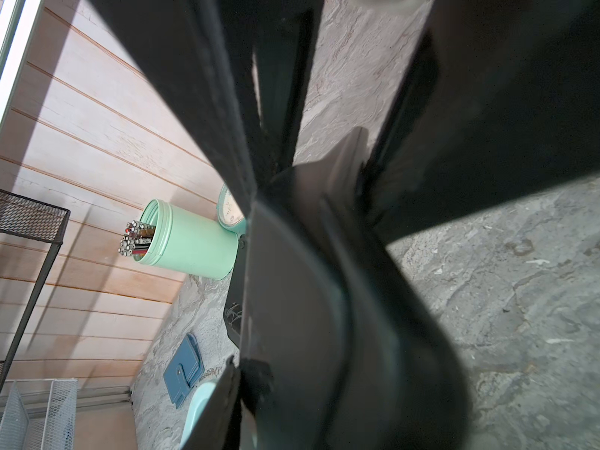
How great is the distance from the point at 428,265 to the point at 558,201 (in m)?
0.102

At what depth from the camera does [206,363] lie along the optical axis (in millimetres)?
433

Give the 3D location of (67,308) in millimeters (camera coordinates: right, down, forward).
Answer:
(-481, 161, 469)

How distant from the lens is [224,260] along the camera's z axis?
446 millimetres

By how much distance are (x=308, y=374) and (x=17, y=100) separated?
21.14 inches

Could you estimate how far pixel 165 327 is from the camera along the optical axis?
55.7 centimetres

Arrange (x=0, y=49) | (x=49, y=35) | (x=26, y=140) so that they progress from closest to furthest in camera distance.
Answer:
(x=0, y=49) < (x=49, y=35) < (x=26, y=140)

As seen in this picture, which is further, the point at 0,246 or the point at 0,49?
the point at 0,246

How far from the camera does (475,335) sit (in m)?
0.225

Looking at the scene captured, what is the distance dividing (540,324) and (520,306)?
0.048ft

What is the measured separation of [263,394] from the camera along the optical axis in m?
0.064

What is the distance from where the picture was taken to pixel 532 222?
0.738 ft

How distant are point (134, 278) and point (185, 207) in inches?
7.59

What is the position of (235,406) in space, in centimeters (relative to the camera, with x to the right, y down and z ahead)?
(-1.7, 4.5, 6.4)

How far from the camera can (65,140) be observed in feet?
1.241

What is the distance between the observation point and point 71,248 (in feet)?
1.427

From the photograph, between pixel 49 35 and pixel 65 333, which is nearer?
pixel 49 35

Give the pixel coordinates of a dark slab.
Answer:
(237, 304)
